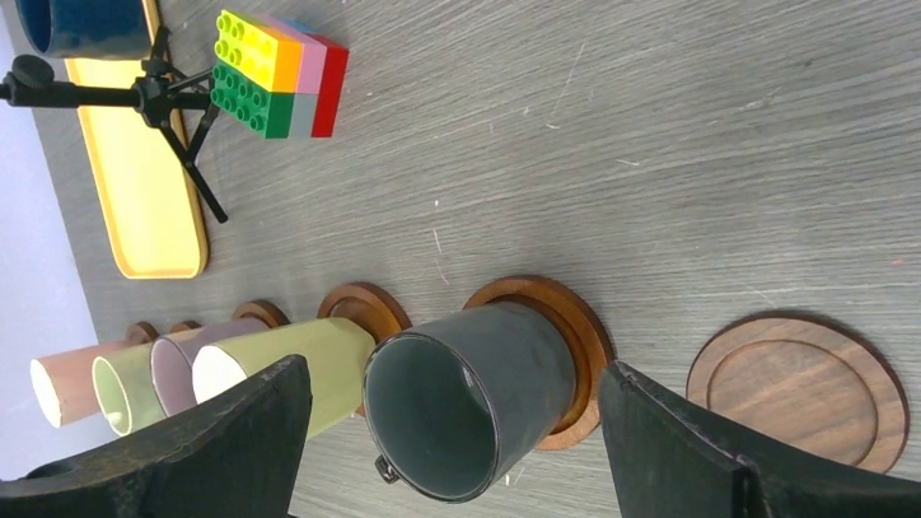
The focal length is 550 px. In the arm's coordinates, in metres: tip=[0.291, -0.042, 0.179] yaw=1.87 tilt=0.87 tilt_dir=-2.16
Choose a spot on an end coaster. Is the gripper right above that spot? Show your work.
End coaster: pixel (786, 376)
Where the gripper would land: (656, 276)
Gap right in the image ≈ 0.064 m
Gap up in the image ≈ -0.039 m
Image right, in the arm's axes = (cos(yaw), sin(yaw)) = (cos(1.87), sin(1.87)) = (-0.295, 0.956)
Image up, in the arm's axes = (-sin(yaw), cos(yaw)) = (-0.956, -0.295)
Move = gap right × image right + gap up × image up = 0.064 × (-0.295, 0.956) + (-0.039) × (-0.956, -0.295) = (0.018, 0.073) m
New position = tip + move = (0.291, -0.042) + (0.018, 0.073) = (0.309, 0.031) m
Length of the move = √(0.018² + 0.073²) = 0.075 m
Lined up (within 0.02 m)? 0.075 ≥ 0.02, so no
